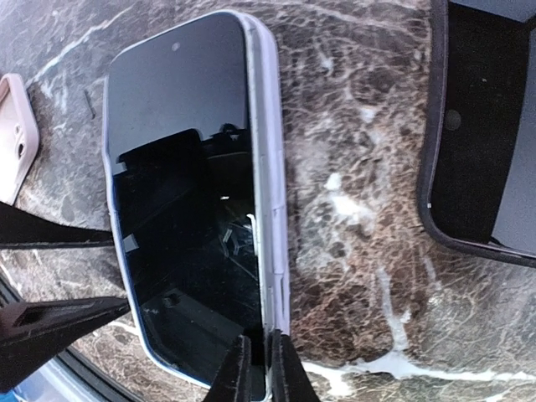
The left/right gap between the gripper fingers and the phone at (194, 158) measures 0.021m left.
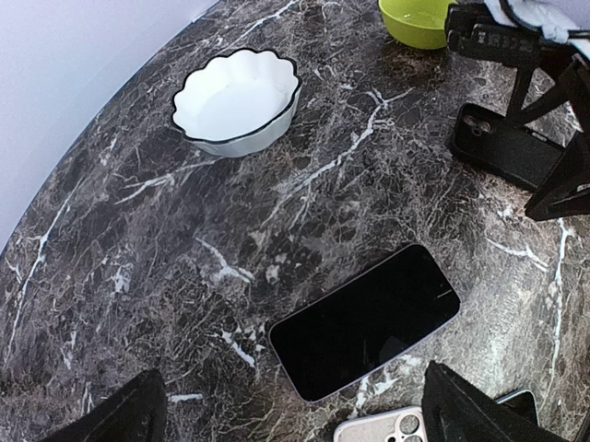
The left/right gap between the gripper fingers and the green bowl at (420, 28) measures 0.146m right.
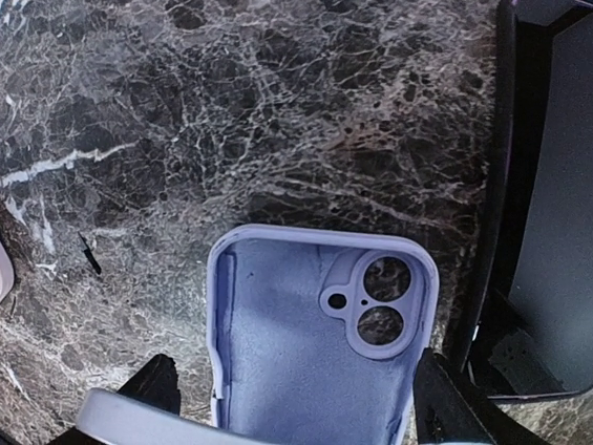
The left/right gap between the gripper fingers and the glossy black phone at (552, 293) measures 0.088m right.
